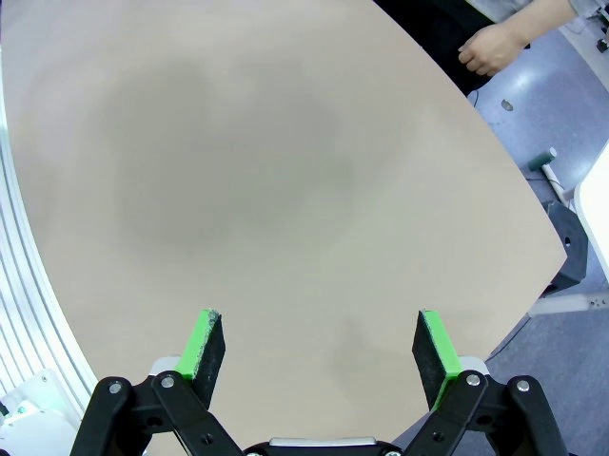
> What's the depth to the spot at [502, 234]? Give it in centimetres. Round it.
40
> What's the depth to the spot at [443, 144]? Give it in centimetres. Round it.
42
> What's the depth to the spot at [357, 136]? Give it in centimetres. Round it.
40
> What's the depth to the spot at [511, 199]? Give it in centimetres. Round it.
41
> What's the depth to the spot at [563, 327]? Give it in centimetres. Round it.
131
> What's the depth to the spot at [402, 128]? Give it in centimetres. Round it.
41
